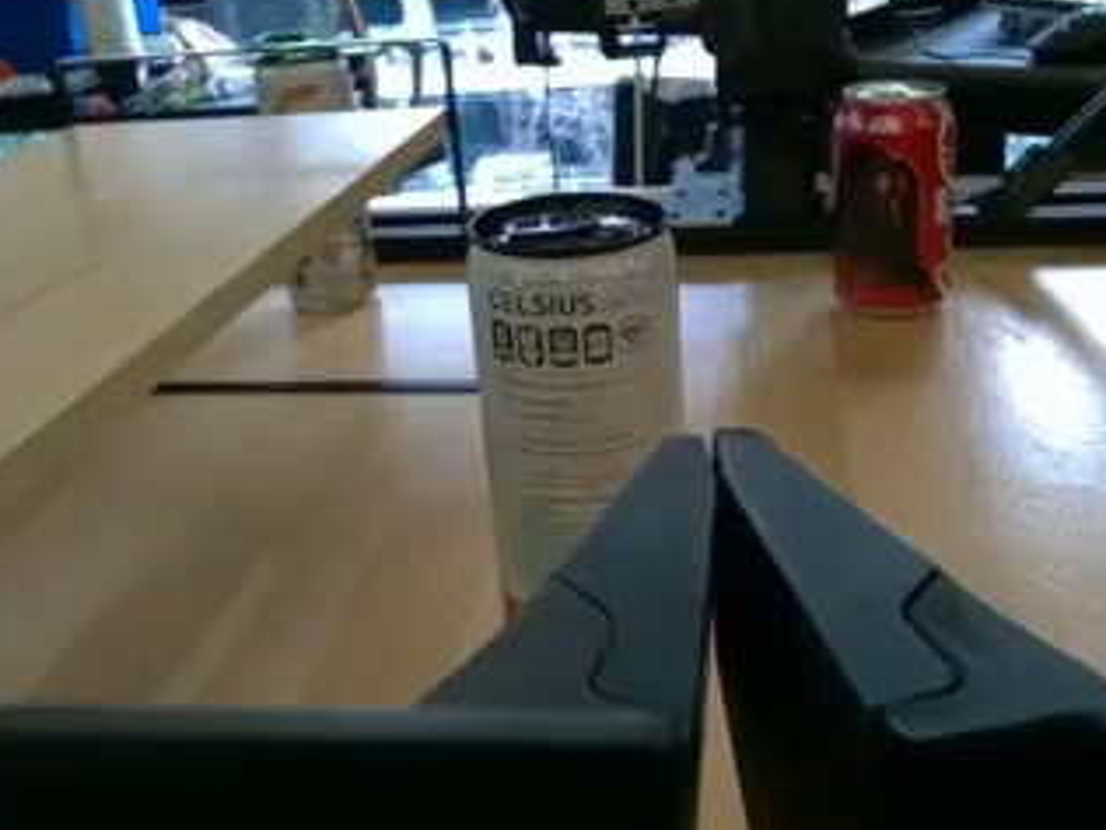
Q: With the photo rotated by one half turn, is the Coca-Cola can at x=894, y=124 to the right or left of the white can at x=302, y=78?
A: left
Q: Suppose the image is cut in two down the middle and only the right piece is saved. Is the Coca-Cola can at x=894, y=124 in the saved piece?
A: yes
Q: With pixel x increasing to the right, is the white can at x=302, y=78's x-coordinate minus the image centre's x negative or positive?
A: negative
